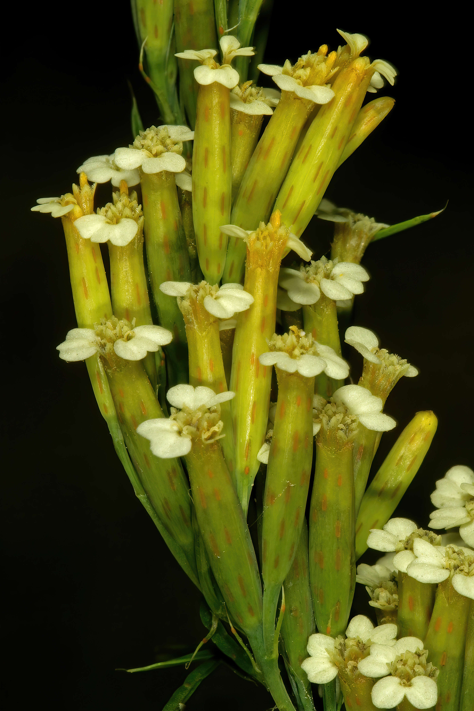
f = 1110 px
How long is the yellow-green tube with orange flecks near 251,349, as best you can tell?
1.2cm.
how far apart the four-petaled white flower near 121,346 and the green leaf near 173,662
1) 1.4cm
2) 2.6cm
3) 4.9cm
4) 9.2cm
1
Can you measure the white petal near 164,163 to the white flower near 170,429?
1.2cm.
